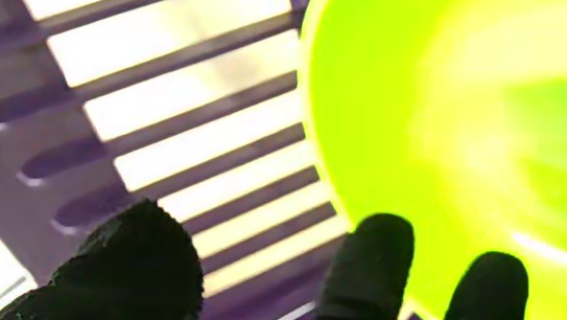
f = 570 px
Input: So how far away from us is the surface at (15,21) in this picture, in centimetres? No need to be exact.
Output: about 19 centimetres
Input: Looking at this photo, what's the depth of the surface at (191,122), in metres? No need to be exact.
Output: about 0.22 metres
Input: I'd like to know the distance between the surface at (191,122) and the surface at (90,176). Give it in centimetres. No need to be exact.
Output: about 4 centimetres
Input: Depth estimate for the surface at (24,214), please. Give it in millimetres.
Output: about 208 millimetres
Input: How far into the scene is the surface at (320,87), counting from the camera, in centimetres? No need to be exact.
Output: about 18 centimetres
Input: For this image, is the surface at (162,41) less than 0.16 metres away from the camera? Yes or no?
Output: no
